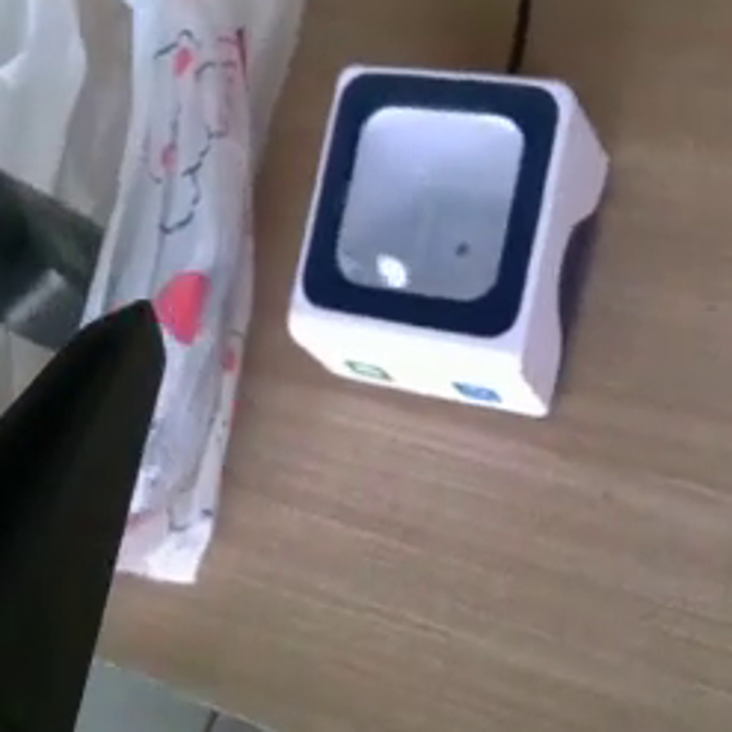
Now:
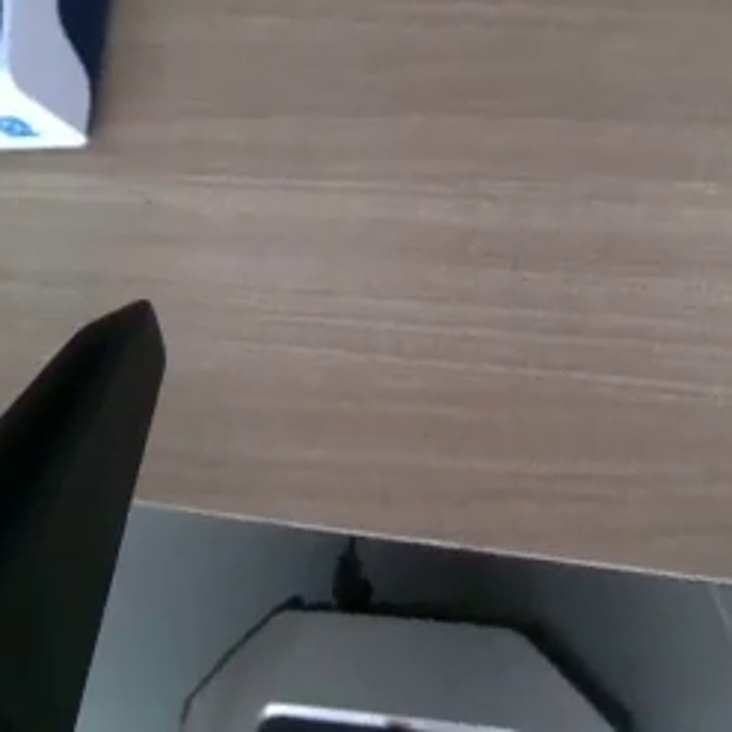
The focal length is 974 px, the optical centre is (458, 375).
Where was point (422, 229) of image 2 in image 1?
out of view
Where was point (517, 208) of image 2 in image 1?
out of view
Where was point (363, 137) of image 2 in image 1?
out of view
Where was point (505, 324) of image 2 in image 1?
out of view
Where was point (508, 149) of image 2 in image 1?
out of view
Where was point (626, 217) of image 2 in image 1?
out of view
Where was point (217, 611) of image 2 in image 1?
out of view
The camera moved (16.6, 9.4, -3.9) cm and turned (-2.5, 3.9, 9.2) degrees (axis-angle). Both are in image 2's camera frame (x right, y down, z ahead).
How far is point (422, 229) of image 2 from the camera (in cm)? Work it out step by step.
Same point in image 1: out of view, so can't triangulate
Depth ≈ 37.2 cm
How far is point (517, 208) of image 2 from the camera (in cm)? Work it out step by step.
Same point in image 1: out of view, so can't triangulate
Depth ≈ 36.3 cm
